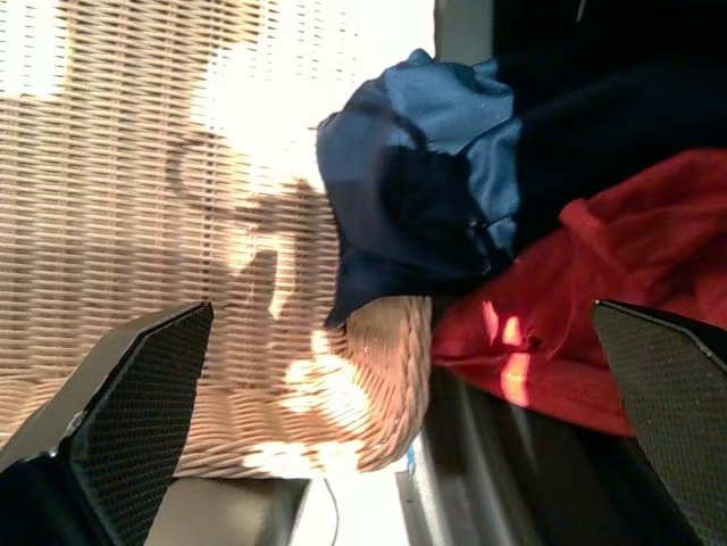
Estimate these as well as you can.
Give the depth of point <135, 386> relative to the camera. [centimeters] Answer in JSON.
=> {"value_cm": 7.4}
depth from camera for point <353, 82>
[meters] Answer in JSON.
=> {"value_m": 0.271}
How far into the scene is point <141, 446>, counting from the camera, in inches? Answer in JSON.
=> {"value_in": 2.9}
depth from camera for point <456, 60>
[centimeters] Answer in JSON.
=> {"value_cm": 22.7}
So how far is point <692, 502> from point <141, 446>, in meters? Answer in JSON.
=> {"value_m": 0.095}
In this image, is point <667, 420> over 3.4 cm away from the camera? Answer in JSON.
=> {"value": true}
